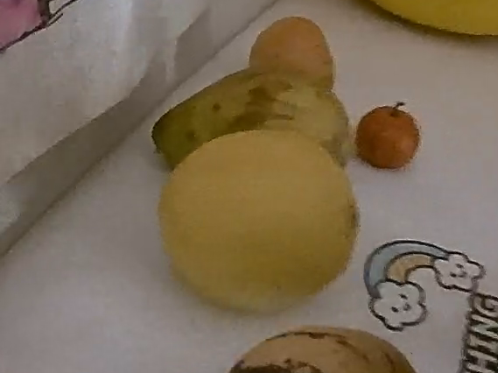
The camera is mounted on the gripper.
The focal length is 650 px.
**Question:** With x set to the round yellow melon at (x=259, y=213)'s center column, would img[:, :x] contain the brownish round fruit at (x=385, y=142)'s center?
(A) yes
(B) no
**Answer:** (B) no

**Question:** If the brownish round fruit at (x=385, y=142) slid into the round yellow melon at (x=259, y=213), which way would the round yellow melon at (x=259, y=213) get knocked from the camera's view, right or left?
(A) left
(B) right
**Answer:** (A) left

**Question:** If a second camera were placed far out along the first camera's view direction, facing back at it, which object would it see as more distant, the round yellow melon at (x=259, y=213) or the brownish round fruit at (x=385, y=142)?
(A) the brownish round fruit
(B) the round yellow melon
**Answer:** (B) the round yellow melon

